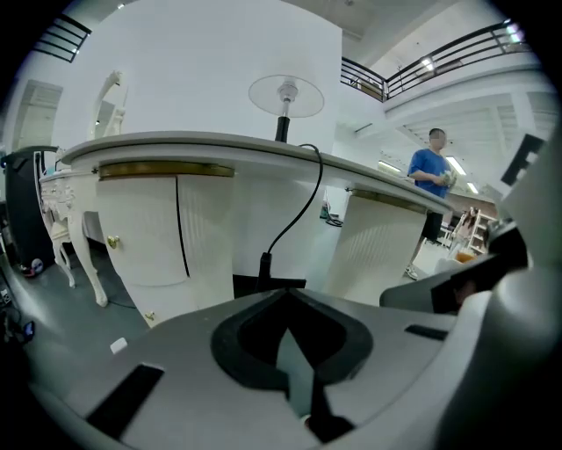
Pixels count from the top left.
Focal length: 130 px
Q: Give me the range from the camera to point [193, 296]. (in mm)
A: 283 mm
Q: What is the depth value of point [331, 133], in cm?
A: 62.4 cm
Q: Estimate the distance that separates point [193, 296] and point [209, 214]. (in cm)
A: 21.9 cm
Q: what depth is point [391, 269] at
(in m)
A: 0.346 m
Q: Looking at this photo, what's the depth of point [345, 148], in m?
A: 3.165 m
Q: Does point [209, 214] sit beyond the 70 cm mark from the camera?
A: No
